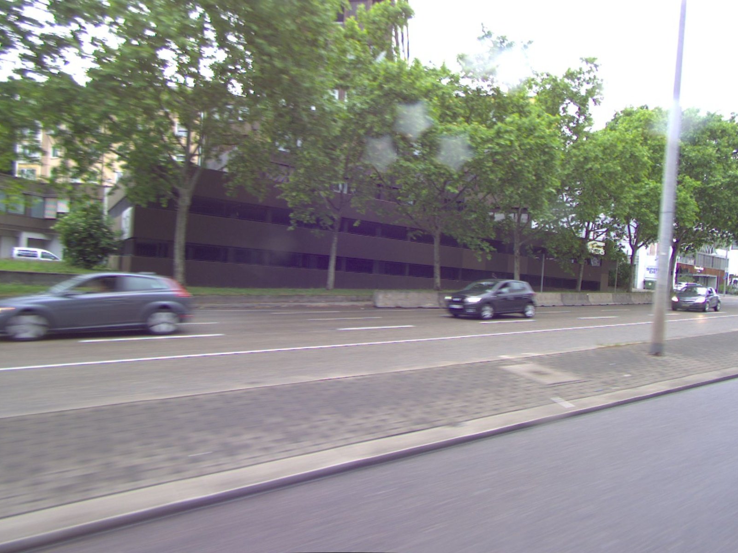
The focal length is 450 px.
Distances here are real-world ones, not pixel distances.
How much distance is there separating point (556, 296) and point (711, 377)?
2283 cm

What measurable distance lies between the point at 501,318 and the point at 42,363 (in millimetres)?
13692

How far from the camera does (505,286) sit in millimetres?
18798

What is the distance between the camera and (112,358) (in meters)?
6.85

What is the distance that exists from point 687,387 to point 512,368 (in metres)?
2.60

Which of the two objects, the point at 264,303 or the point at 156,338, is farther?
the point at 264,303

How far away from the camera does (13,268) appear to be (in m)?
20.9

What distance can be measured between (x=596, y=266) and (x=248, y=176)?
134 feet

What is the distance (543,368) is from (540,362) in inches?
15.7

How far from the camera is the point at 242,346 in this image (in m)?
8.47

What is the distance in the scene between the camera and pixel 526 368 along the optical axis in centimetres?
680

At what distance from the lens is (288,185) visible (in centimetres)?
2298

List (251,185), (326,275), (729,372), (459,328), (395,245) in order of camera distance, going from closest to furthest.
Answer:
(729,372), (459,328), (251,185), (326,275), (395,245)

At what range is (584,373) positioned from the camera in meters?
6.85

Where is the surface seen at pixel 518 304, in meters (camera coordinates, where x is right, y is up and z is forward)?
(5.93, -1.08, 18.45)

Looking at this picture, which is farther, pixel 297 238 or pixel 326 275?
pixel 297 238

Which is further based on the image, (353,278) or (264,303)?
(353,278)

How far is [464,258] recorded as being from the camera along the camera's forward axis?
38643 mm

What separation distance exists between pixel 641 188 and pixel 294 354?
3127 cm

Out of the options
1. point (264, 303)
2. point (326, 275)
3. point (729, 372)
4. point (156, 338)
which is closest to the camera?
point (729, 372)

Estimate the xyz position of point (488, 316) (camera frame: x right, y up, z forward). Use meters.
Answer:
(4.43, -1.43, 17.12)

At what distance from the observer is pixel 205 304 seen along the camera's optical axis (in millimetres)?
11104

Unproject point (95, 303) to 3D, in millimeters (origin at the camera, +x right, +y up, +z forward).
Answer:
(-6001, -565, 9653)
